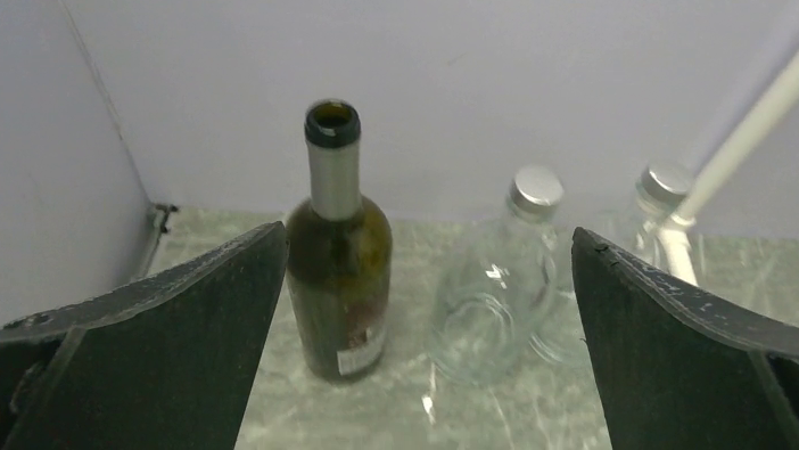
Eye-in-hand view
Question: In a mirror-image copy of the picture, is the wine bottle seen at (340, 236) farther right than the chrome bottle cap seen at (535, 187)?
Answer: yes

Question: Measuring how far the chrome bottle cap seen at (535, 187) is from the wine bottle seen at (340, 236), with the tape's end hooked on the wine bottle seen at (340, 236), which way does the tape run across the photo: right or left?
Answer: right

